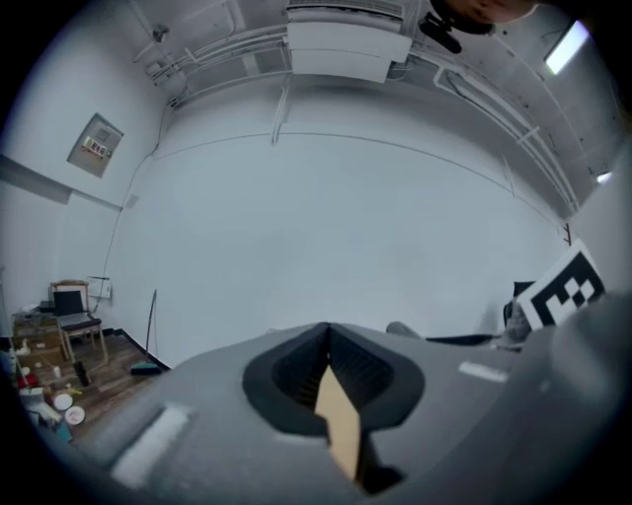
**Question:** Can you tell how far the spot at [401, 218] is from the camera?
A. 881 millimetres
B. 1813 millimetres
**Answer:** A. 881 millimetres

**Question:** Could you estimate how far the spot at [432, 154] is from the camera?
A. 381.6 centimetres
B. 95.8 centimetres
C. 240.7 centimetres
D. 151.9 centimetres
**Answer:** B. 95.8 centimetres

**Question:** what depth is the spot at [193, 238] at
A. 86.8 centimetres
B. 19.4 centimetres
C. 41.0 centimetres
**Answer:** A. 86.8 centimetres

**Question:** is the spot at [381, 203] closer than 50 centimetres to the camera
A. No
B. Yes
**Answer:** A. No

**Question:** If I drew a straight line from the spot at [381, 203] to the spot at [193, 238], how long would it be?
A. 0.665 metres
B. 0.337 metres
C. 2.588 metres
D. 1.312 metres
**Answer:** D. 1.312 metres

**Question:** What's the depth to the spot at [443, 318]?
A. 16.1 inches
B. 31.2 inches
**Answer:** B. 31.2 inches

